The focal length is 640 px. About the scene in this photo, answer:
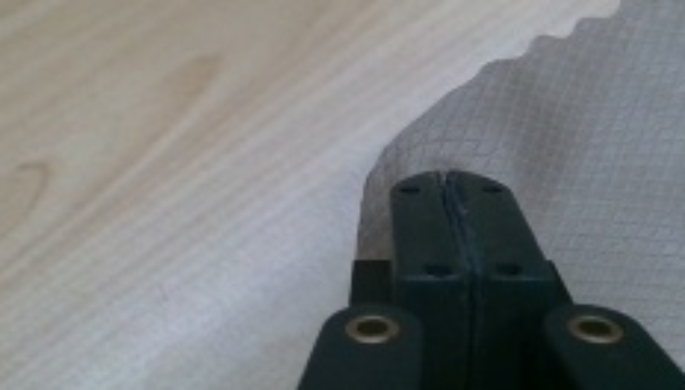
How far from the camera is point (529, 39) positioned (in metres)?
0.16

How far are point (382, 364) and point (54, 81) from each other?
14.1cm

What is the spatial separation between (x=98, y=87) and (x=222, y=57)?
0.03m

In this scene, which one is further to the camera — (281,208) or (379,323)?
(281,208)

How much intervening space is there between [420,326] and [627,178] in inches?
3.33

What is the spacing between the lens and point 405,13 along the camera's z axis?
167mm

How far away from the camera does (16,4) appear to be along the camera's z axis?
0.18 meters

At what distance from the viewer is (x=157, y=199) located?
0.16 meters

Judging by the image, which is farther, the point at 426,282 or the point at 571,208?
the point at 571,208

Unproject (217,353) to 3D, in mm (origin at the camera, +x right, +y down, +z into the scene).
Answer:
(-27, 34, 140)

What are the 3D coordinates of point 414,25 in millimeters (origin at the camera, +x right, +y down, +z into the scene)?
(19, -44, 166)

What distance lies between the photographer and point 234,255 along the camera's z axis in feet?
0.48

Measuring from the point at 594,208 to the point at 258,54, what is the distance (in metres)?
0.09

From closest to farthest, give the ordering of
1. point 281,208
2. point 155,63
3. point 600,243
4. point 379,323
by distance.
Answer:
point 379,323, point 600,243, point 281,208, point 155,63

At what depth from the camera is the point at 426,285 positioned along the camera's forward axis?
8.1cm

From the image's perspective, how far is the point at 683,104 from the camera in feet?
0.47

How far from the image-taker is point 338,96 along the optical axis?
16.0cm

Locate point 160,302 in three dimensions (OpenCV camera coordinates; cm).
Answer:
(-4.0, 2.4, 14.6)

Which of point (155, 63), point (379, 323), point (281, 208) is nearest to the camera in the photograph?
point (379, 323)

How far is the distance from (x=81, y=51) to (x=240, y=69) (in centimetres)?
4.5

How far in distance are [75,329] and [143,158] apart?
0.141 ft

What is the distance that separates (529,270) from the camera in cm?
8.1

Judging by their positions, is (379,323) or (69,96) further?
(69,96)
